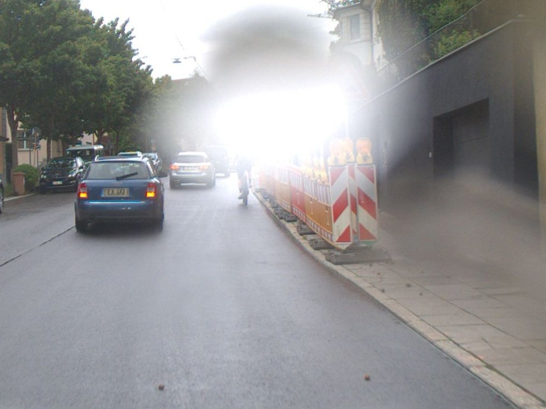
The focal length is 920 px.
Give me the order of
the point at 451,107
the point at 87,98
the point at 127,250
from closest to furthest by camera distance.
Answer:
1. the point at 127,250
2. the point at 451,107
3. the point at 87,98

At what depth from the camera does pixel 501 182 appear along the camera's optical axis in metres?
13.6

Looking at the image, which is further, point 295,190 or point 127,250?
point 295,190

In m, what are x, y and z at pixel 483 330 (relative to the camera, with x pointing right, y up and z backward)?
(1.73, -0.99, -7.91)

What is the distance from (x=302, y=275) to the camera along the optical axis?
1162 centimetres

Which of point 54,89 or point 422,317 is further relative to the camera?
point 54,89

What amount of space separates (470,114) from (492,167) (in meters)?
1.51

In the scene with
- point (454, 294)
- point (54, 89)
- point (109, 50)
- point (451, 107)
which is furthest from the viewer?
point (109, 50)

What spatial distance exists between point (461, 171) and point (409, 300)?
764cm

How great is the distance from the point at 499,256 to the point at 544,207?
899 mm

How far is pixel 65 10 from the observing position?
3744cm

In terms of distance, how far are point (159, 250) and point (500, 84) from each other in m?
5.63

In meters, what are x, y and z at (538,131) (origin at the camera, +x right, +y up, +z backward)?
(3.64, 0.98, -13.11)

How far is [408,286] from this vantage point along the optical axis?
10386 millimetres

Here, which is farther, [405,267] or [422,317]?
[405,267]

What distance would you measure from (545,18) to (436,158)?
4.94 m

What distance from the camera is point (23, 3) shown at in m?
36.8

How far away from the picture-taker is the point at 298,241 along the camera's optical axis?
16305 mm

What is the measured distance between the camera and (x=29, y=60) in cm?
3783

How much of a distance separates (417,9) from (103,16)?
2528 cm

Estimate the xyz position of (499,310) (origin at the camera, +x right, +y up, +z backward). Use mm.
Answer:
(2083, -927, -8865)

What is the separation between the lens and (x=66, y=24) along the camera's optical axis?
3793 cm

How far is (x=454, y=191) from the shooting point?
1678 cm
